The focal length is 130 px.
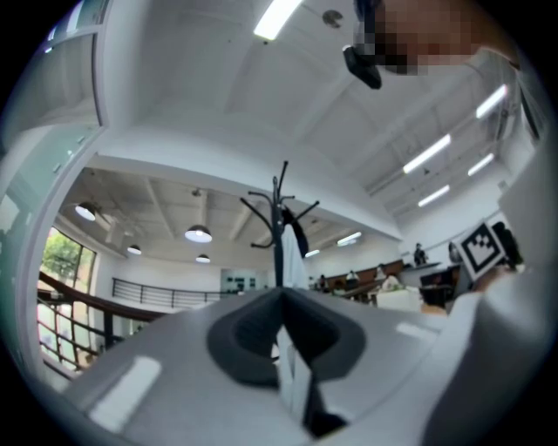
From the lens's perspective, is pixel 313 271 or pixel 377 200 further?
pixel 313 271

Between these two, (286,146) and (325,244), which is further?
(325,244)

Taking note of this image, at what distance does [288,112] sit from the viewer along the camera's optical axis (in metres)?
1.93

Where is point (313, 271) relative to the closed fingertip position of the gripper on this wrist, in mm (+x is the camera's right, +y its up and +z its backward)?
(1881, -2660, -6913)

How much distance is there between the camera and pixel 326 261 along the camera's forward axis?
6665 millimetres

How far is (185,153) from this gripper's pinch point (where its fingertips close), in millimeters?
1563

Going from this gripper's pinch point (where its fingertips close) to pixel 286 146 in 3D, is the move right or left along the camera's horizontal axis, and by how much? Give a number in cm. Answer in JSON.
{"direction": "right", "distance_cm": 10.7}

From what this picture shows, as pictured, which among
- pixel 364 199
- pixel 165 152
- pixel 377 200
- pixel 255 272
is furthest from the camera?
pixel 255 272

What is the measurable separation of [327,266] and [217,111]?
7298mm

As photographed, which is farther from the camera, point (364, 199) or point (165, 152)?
point (364, 199)

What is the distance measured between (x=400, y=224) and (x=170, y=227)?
9.39 meters

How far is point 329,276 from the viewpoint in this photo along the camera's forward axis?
6.29 m

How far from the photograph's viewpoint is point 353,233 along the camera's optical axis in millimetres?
5560

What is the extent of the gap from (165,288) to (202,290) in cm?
155.3

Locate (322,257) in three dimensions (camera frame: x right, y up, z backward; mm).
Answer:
(2341, -1894, -6956)

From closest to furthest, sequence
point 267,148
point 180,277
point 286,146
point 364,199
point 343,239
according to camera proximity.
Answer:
1. point 267,148
2. point 286,146
3. point 364,199
4. point 180,277
5. point 343,239

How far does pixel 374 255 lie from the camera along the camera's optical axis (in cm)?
507.7

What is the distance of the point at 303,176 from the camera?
1.96 m

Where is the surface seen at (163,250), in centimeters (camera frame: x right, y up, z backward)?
(-492.1, -114.9, -442.1)

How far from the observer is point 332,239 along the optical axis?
602.6cm

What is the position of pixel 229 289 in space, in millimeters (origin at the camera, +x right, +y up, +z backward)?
(-2472, -3281, -5842)

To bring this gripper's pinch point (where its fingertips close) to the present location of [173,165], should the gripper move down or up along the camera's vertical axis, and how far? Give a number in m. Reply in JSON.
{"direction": "up", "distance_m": 0.580}

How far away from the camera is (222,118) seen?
161.0cm

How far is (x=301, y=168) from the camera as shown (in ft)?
6.68

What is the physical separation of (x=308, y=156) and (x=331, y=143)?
737mm

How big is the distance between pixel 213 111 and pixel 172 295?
20.292 feet

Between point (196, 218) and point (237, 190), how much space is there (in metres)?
3.86
